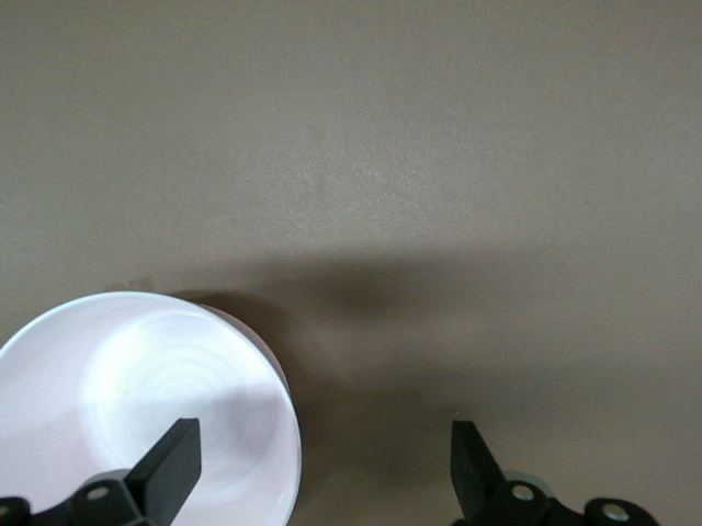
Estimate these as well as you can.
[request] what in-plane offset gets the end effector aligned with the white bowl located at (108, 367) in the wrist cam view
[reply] Left 102 mm; up 14 mm
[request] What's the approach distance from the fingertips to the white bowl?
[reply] 29 mm
